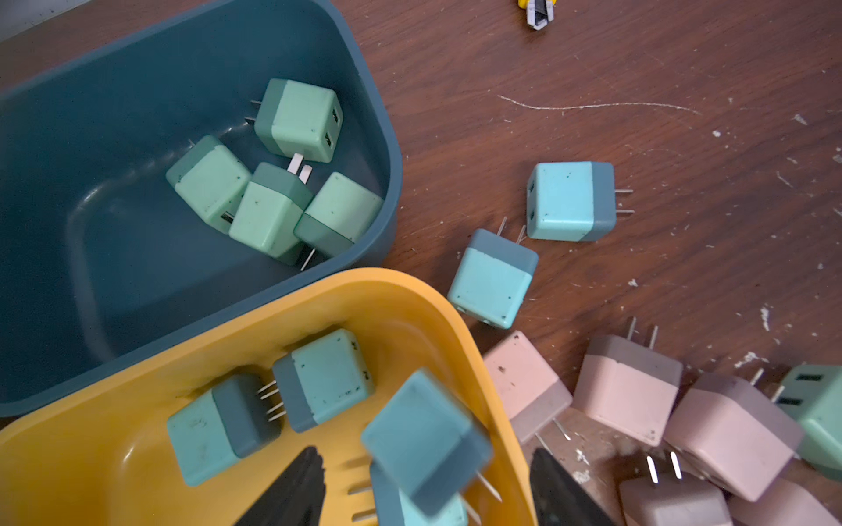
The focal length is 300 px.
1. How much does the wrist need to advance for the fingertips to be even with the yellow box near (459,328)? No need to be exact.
4 centimeters
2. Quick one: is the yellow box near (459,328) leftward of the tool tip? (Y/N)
N
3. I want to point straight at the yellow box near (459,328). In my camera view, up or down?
up
